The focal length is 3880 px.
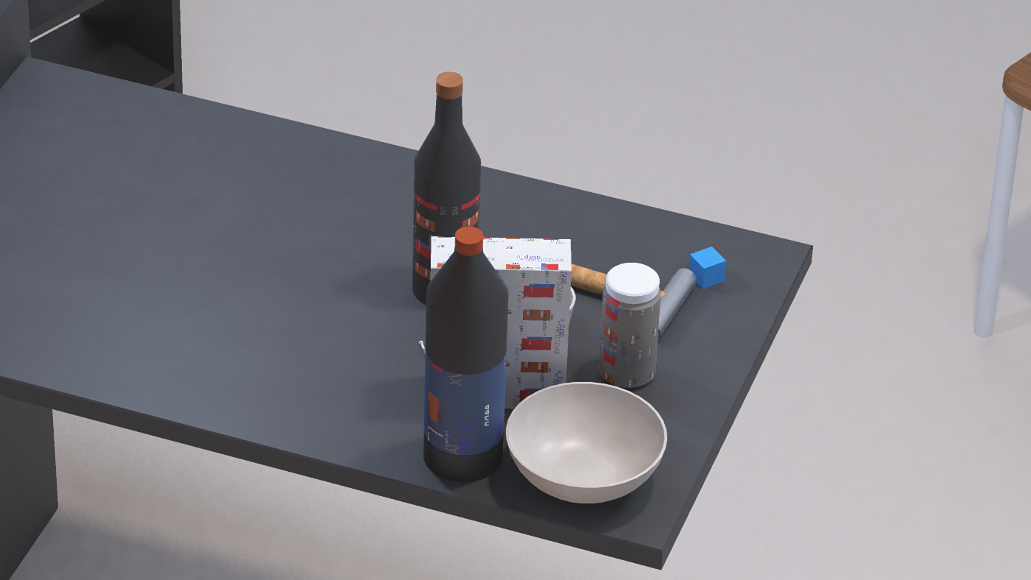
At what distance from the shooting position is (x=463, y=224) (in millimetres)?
4431

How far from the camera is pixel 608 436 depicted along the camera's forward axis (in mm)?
4315

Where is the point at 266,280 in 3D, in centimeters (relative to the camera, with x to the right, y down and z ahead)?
(-29.1, -1.1, 453.3)

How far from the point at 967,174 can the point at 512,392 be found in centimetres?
183.7

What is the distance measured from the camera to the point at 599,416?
4.32 metres

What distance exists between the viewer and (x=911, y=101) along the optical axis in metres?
6.17

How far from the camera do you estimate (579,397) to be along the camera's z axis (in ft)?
14.17

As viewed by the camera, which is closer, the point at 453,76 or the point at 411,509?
the point at 453,76

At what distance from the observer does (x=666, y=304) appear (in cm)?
447.9

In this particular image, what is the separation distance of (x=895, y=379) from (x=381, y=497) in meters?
0.79

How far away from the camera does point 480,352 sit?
4155 mm

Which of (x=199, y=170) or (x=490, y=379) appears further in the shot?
(x=199, y=170)

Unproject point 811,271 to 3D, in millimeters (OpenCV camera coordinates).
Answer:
(445, -28, 5823)

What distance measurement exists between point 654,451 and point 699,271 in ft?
1.13

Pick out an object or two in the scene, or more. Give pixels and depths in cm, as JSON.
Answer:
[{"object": "bottle", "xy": [465, 363], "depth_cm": 416.1}, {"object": "jar", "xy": [630, 325], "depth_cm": 433.5}]

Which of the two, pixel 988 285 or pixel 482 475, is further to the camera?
pixel 988 285

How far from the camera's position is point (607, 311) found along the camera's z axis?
434.1cm

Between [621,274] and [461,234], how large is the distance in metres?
0.29
